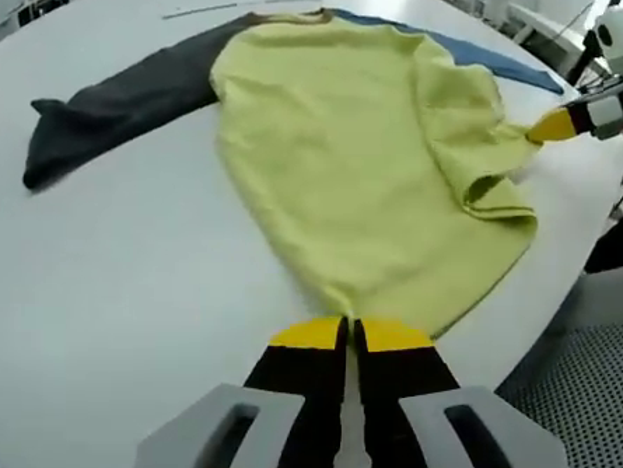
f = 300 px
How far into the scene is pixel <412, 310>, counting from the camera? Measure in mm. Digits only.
145
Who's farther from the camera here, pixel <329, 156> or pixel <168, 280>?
pixel <329, 156>
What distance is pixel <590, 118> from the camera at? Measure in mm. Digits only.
147
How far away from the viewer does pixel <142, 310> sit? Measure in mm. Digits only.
138
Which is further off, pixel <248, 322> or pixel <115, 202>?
pixel <115, 202>
